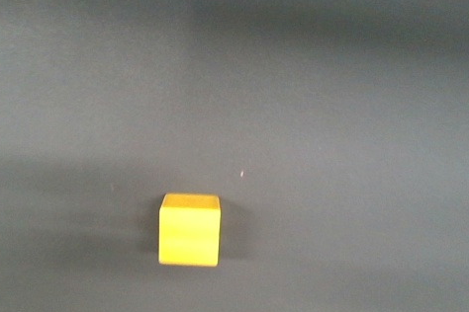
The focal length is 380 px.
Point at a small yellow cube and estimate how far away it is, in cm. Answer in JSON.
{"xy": [191, 229], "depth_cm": 31.7}
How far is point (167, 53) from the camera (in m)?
0.334
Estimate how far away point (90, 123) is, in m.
0.349
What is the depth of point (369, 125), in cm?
34.6
